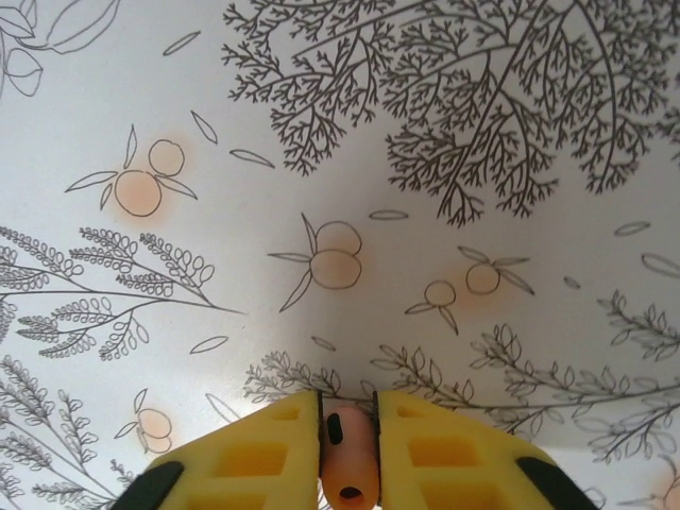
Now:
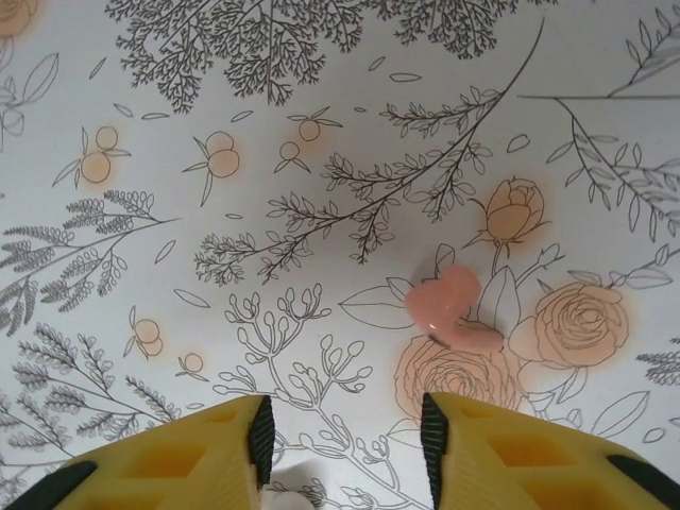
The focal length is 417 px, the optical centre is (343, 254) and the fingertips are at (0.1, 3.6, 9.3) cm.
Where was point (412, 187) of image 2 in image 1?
[591, 410]
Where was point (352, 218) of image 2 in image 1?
[488, 412]
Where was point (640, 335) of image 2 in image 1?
out of view
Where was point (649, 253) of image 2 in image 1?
out of view
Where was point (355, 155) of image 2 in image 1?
[532, 339]
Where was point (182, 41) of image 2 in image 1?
[335, 59]
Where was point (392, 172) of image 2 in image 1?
[573, 381]
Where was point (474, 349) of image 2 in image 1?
out of view
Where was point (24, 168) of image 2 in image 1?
[26, 148]
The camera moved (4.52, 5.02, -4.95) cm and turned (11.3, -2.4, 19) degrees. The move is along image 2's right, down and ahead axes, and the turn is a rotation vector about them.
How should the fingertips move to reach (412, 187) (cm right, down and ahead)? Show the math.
Match in image 1: (591, 410)
Lens distortion: small
With the camera's turn undone = (591, 410) rotated by (-11.3, 2.4, -19) degrees = (692, 410)
Shift in x = 692 - 412 = 280 px
Pixels from centre = 692 - 343 = 349 px
Depth = (focal length * move right - pixels from centre * move ahead) / shift = (417 * 4.52 - 349 * (-4.95)) / 280 = (1884.84 - (-1727.55)) / 280 = 3612.39 / 280 = 12.9 cm
Right of the camera = (x - centre x) * depth / focal length = (412 - 343) * 12.9 / 417 = 2.1 cm
Down from the camera = (y - centre y) * depth / focal length = (187 - 254) * 12.9 / 417 = -2.1 cm
Offset = (right, down, depth) - fingertips = (2.1, -2.1, 12.9) - (0.1, 3.6, 9.3) = (2.0, -5.7, 3.6) cm
Between the fingers? no
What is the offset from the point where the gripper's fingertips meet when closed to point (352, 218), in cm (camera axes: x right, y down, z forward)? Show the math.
Match in image 1: (488, 412)
Lens distortion: small
With the camera's turn undone = (488, 412) rotated by (-11.3, 2.4, -19) degrees = (585, 450)
Shift in x = 585 - 352 = 233 px
Pixels from centre = 585 - 343 = 242 px
Depth = (focal length * move right - pixels from centre * move ahead) / shift = (417 * 4.52 - 242 * (-4.95)) / 233 = (1884.84 - (-1197.9)) / 233 = 3082.74 / 233 = 13.2 cm
Right of the camera = (x - centre x) * depth / focal length = (352 - 343) * 13.2 / 417 = 0.3 cm
Down from the camera = (y - centre y) * depth / focal length = (218 - 254) * 13.2 / 417 = -1.1 cm
Offset = (right, down, depth) - fingertips = (0.3, -1.1, 13.2) - (0.1, 3.6, 9.3) = (0.2, -4.7, 3.9) cm
Between the fingers? no
